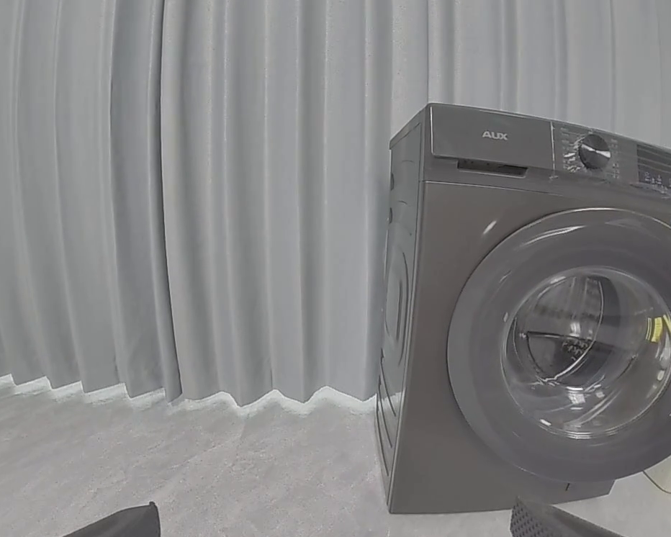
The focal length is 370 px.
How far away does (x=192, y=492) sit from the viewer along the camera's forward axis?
786 millimetres

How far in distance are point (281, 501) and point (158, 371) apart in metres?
0.670

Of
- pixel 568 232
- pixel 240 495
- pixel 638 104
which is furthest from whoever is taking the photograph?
pixel 638 104

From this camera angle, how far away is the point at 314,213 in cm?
112.0

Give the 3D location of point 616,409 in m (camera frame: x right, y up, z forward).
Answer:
(0.615, -0.285, 0.658)

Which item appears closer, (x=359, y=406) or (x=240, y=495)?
(x=240, y=495)

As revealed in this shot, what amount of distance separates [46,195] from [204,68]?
2.175 feet

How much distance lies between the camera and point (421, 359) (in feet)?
2.119

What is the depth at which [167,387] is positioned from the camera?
113.9 centimetres

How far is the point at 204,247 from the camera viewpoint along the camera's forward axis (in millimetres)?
1129

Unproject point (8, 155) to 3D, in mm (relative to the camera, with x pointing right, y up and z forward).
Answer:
(-1118, 430, 1021)

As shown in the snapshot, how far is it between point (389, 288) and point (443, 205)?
0.338m

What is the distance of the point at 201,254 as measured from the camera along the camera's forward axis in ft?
3.718

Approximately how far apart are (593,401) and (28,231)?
66.86 inches

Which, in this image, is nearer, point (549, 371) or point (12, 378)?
point (549, 371)

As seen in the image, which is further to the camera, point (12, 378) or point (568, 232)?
point (12, 378)

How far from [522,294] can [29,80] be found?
152.7 centimetres

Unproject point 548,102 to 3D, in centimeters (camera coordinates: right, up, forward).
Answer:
(65.8, 53.2, 104.2)

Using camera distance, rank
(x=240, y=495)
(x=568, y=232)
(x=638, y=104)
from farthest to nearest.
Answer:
(x=638, y=104)
(x=240, y=495)
(x=568, y=232)

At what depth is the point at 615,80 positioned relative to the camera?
3.381 ft

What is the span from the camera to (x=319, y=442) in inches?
40.28

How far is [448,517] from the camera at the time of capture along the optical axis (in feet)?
2.391

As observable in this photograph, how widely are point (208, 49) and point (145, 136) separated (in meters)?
0.315
